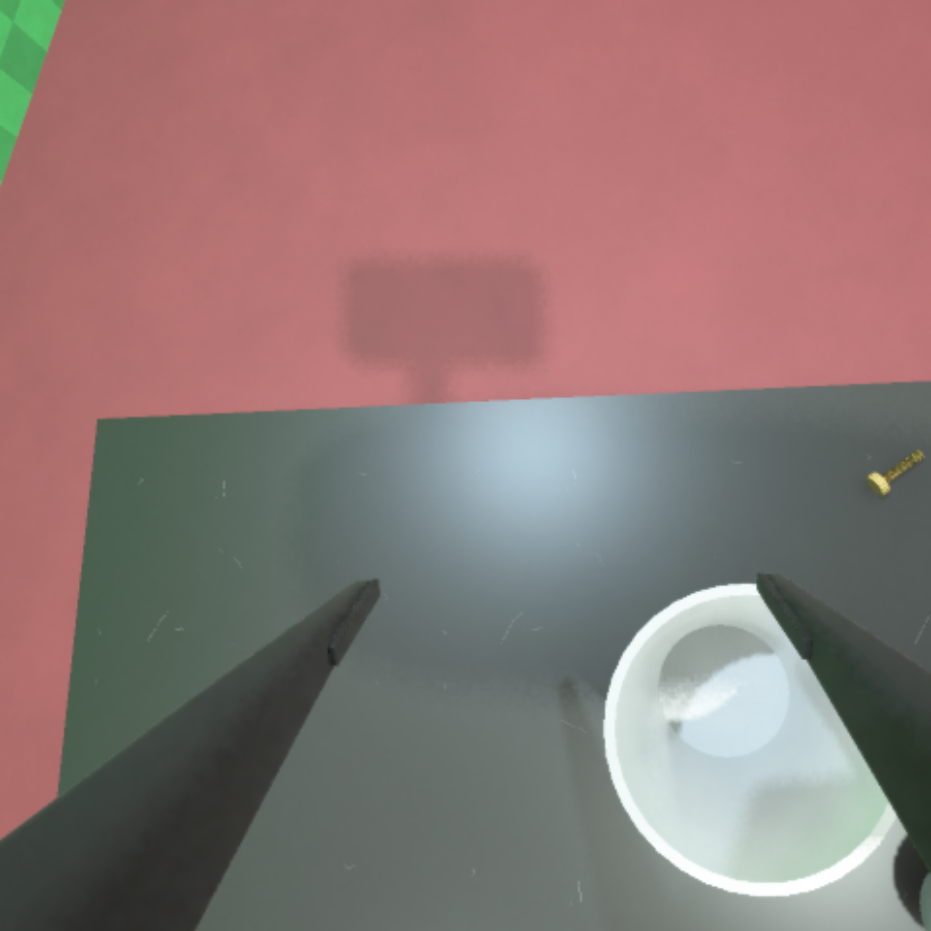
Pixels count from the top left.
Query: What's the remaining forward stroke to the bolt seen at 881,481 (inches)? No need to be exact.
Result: 5
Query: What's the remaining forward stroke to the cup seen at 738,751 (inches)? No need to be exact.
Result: 4
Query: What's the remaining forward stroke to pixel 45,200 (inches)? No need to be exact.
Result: 10
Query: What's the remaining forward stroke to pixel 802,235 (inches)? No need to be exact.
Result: 7
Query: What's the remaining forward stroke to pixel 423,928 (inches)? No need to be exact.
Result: 3
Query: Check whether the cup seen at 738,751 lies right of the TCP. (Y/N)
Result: Y
